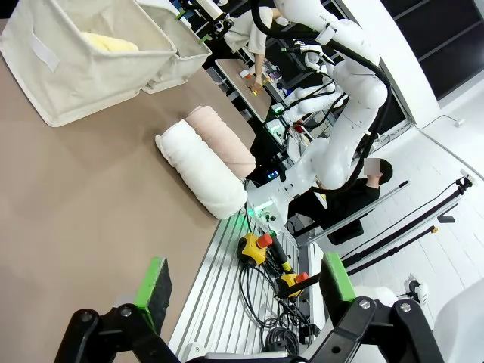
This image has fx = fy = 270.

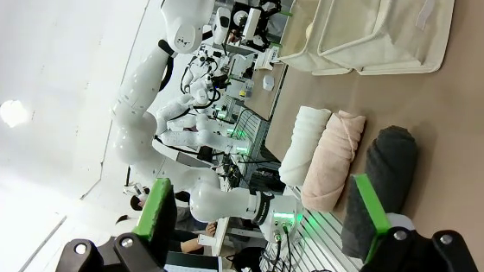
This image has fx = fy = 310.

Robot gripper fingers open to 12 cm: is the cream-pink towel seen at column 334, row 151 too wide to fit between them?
No

